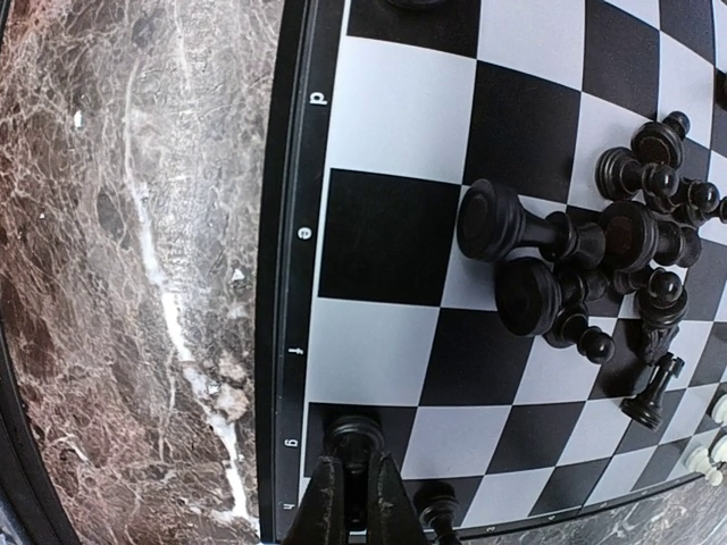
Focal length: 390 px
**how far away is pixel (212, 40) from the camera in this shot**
0.089 m.

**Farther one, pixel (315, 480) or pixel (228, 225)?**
Pixel (228, 225).

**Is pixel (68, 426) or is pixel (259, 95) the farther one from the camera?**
Pixel (68, 426).

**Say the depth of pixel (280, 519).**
0.120 m.

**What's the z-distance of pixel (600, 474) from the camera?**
0.130 m.

